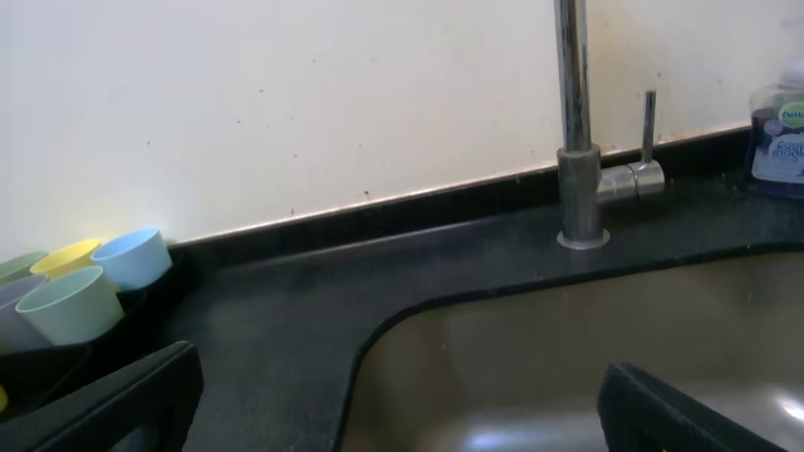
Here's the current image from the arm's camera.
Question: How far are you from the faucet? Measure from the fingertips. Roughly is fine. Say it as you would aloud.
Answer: thirty-three centimetres

